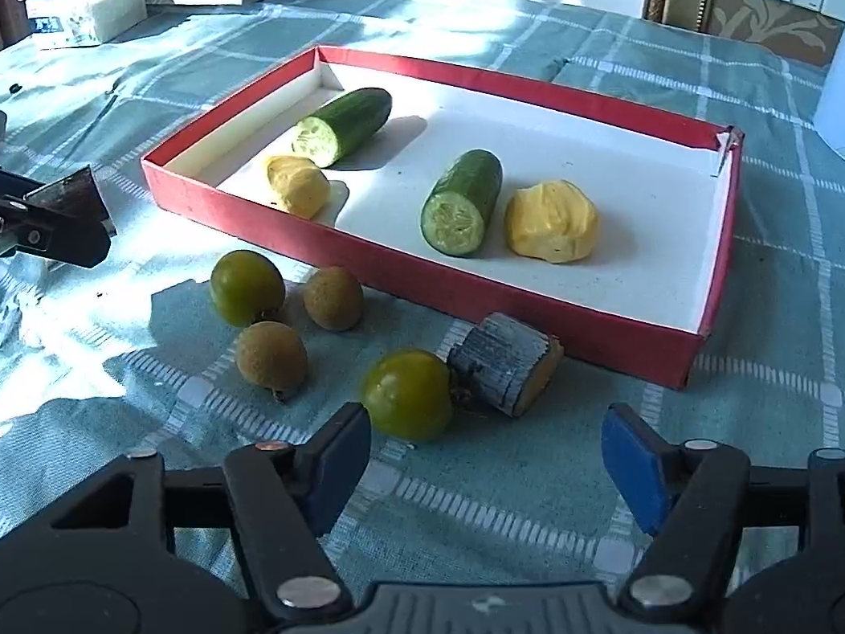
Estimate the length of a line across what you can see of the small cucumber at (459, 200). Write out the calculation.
Physical size ≈ 3.1 cm
Endpoints: (432, 190), (492, 212)
Size in pixels = √((492 - 432)² + (212 - 190)²) = 64 px
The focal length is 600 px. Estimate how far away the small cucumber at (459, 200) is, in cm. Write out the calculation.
Depth = focal length · physical size / size in pixels = 600 · 3.1 / 64 = 29.1 cm
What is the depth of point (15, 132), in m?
0.398
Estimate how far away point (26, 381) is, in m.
0.220
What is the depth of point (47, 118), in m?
0.412
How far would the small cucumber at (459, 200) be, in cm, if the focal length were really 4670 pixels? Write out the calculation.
Depth = focal length · physical size / size in pixels = 4670 · 3.1 / 64 = 226.2 cm
